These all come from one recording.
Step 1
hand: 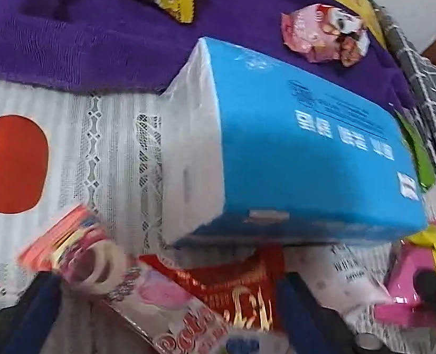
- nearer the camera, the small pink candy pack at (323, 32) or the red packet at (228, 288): the red packet
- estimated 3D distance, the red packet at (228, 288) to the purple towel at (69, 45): 0.132 meters
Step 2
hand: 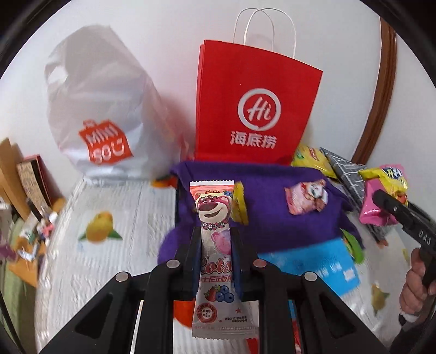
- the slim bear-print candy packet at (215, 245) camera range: 0.102 meters
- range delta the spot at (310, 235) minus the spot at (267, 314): 0.213 meters
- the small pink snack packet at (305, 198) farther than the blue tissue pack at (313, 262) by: 0.124 meters
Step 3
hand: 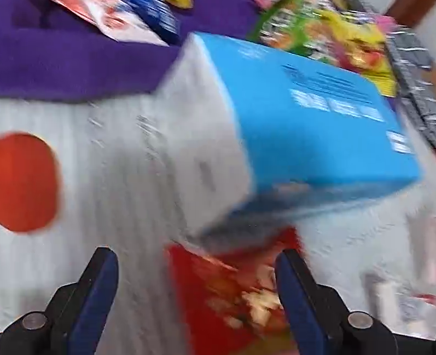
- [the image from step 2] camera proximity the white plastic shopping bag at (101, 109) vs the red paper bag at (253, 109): the white plastic shopping bag
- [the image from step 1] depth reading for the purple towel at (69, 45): 0.133 meters
